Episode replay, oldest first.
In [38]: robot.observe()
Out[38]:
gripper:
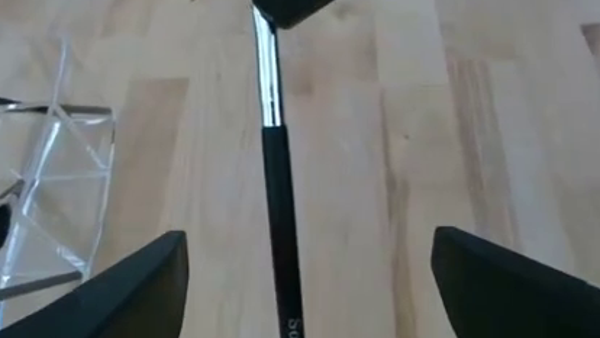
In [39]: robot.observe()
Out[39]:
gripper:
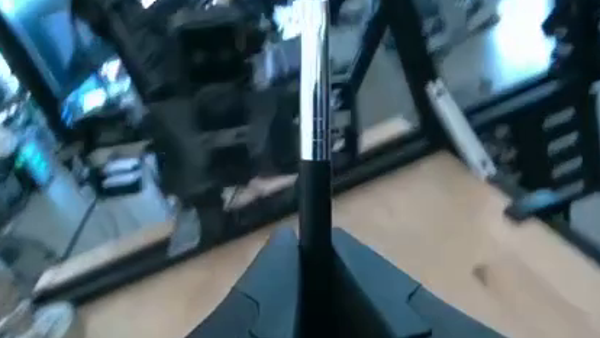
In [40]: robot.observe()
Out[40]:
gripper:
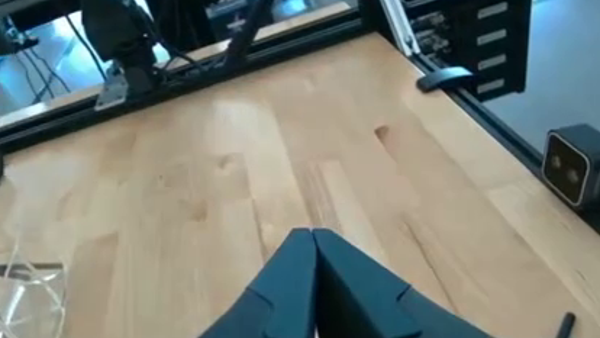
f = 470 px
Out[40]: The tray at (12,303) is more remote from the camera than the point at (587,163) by 9.2 cm.
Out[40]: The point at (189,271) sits 39.9 cm from the camera.
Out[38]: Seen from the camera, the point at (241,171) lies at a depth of 30.3 cm.
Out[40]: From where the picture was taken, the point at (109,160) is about 59.7 cm away.
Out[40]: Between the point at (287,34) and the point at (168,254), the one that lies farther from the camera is the point at (287,34).
